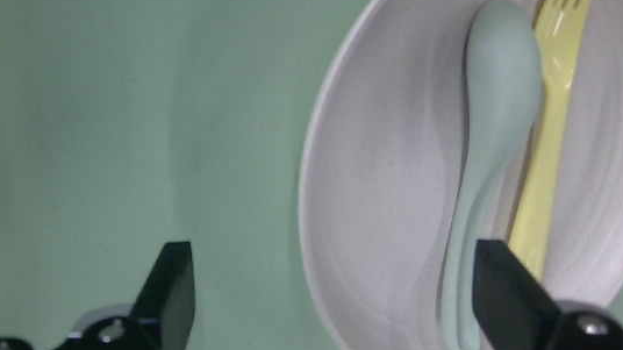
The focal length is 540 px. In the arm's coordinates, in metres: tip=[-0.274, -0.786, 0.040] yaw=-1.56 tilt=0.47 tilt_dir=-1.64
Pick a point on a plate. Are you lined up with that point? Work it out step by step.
Plate: pixel (381, 163)
Where the gripper would land: (299, 232)
Gap right in the picture ≈ 0.044 m
Gap up in the picture ≈ 0.013 m
Picture right, in the arm's axes = (cos(yaw), sin(yaw)) = (cos(-1.56), sin(-1.56)) = (0.011, -1.000)
Picture up, in the arm's axes = (-sin(yaw), cos(yaw)) = (1.000, 0.011)
Move = gap right * picture right + gap up * picture up = 0.044 * (0.011, -1.000) + 0.013 * (1.000, 0.011) = (0.013, -0.044) m
New position = tip + move = (-0.274, -0.786) + (0.013, -0.044) = (-0.261, -0.830) m
Distance to move = sqrt(0.013^2 + (-0.044)^2) = 0.046 m
Lined up (within 0.02 m)? 0.046 >= 0.02, so no
